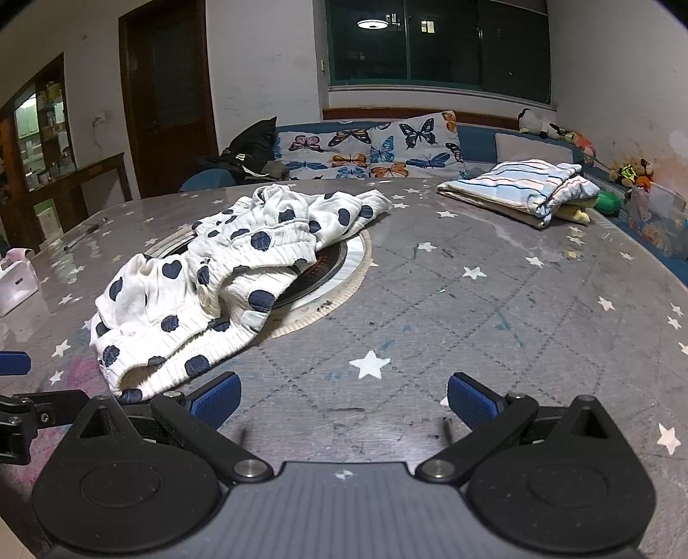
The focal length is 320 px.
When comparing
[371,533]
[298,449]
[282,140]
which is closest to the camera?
[371,533]

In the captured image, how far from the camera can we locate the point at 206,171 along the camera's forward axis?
1.464 meters

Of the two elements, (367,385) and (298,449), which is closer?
(298,449)

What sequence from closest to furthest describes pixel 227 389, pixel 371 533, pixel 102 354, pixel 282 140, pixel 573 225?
1. pixel 371 533
2. pixel 227 389
3. pixel 102 354
4. pixel 573 225
5. pixel 282 140

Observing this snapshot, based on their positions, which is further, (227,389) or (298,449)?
(298,449)

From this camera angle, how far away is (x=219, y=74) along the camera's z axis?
5.615ft

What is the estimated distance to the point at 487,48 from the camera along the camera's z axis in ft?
6.381

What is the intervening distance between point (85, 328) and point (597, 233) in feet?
2.223

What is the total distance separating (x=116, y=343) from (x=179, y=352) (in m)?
0.049

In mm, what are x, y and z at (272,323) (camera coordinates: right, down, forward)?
(-54, 20, 240)

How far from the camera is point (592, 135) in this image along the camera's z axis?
63.31 inches

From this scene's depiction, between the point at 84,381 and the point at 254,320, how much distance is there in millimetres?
155

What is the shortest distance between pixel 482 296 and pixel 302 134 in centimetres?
187.4

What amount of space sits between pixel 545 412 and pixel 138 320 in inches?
10.29

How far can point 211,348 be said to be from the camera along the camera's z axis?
209 millimetres

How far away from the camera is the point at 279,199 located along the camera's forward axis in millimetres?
273

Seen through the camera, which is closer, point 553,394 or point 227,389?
point 227,389

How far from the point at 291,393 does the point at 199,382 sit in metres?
0.064

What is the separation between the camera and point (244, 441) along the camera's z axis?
0.155 m

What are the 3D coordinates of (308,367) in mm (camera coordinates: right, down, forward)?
(-23, 45, 201)

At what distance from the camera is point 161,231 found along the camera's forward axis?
1.443 feet

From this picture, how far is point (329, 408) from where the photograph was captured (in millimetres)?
173

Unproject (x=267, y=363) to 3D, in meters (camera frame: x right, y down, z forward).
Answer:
(-0.051, 0.044, 0.204)
